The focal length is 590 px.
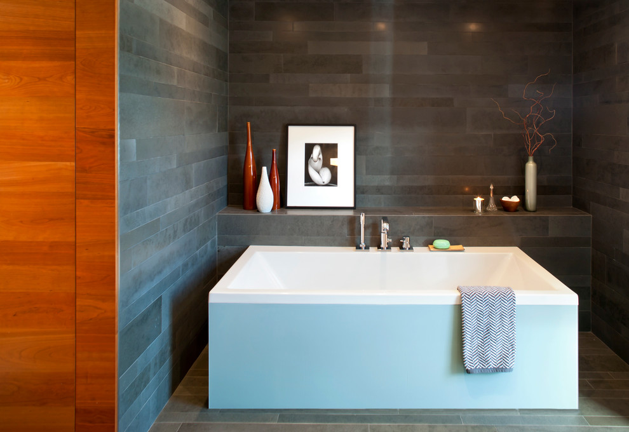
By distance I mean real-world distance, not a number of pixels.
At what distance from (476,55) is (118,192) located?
298 cm

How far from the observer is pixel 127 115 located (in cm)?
249

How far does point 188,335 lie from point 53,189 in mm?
1395

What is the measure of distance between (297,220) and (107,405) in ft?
6.42

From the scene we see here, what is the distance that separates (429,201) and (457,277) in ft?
2.39

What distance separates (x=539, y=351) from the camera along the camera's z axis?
2938 millimetres

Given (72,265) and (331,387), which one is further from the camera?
(331,387)

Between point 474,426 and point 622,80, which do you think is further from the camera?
point 622,80

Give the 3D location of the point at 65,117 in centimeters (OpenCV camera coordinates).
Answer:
(-101, -40, 238)

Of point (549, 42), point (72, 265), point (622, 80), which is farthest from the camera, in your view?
point (549, 42)

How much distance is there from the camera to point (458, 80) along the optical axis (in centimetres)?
435

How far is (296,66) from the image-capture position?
4.37 meters

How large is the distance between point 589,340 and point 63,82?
3574mm

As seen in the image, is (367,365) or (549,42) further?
(549,42)

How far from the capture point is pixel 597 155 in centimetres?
396

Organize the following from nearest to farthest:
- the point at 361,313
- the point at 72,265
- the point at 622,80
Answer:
the point at 72,265 < the point at 361,313 < the point at 622,80

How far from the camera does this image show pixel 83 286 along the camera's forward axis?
243cm

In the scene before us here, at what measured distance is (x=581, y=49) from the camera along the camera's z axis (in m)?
4.16

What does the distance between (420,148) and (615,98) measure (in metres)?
1.33

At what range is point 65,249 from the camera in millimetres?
2430

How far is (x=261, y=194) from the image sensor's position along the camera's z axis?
4.14m

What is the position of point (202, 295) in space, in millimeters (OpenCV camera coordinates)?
(-725, 512, 3807)

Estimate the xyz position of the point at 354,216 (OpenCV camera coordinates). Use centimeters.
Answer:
(28, 1, 409)
